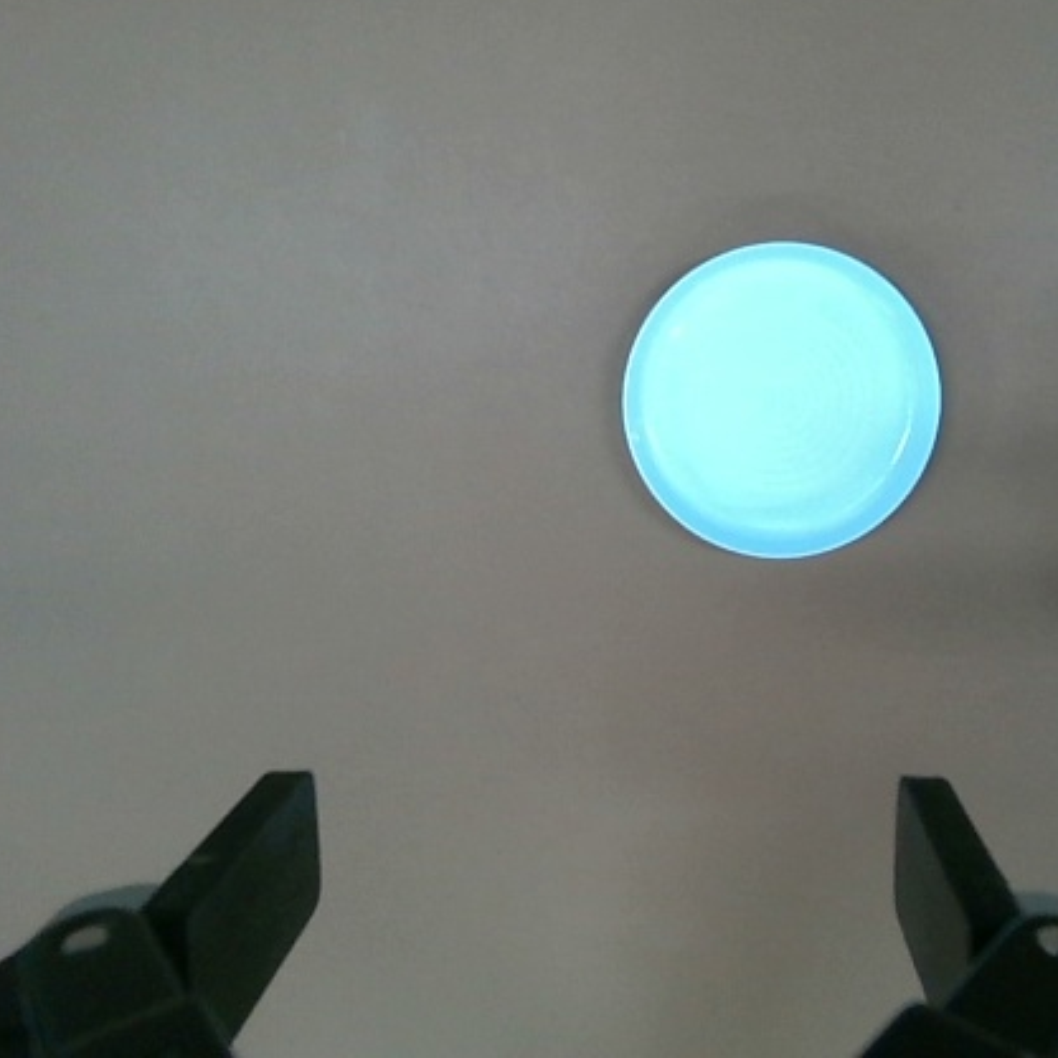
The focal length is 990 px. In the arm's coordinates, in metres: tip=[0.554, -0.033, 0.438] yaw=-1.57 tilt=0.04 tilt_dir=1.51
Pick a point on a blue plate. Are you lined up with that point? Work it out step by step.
Blue plate: at (780, 399)
Going straight down, the gripper lands at: (683, 501)
Gap right in the picture ≈ 0.059 m
Gap up in the picture ≈ 0.061 m
Picture right, in the arm's axes = (cos(yaw), sin(yaw)) = (cos(-1.57), sin(-1.57)) = (0.001, -1.000)
Picture up, in the arm's axes = (-sin(yaw), cos(yaw)) = (1.000, 0.001)
Move = gap right × picture right + gap up × picture up = 0.059 × (0.001, -1.000) + 0.061 × (1.000, 0.001) = (0.061, -0.059) m
New position = tip + move = (0.554, -0.033) + (0.061, -0.059) = (0.615, -0.092) m
Distance to move = √(0.061² + (-0.059)²) = 0.085 m
Lined up (within 0.02 m)? 0.085 ≥ 0.02, so no
